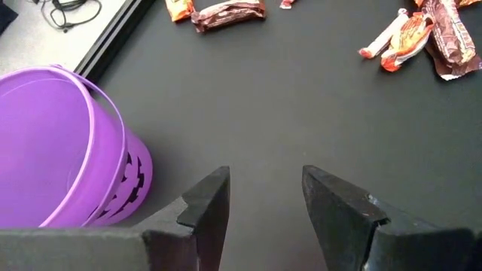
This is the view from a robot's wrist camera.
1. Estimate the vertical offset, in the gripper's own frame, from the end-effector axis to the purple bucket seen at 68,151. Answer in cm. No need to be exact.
Down: 5 cm
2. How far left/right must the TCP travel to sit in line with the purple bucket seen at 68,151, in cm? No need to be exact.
Left: 21 cm
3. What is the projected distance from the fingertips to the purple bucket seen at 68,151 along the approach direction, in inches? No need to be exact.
6 in
